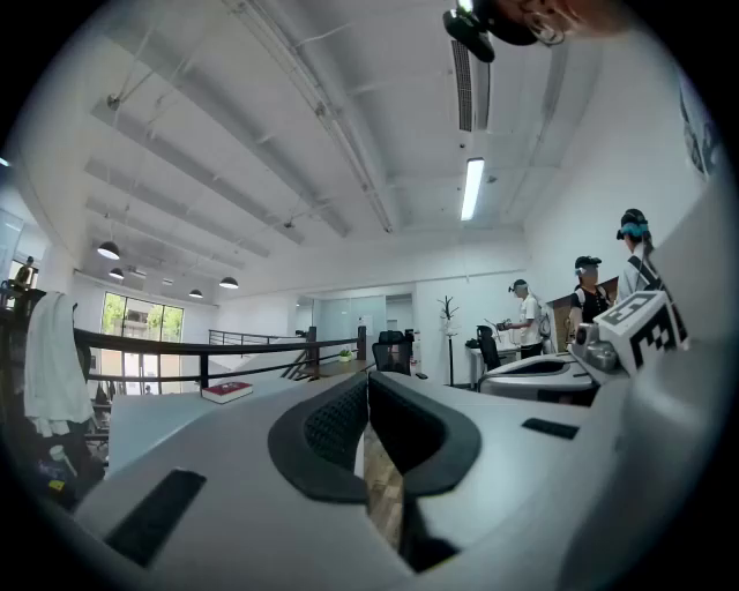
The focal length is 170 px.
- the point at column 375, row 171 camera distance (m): 2.26
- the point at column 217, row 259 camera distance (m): 4.70
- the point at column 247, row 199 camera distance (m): 3.11
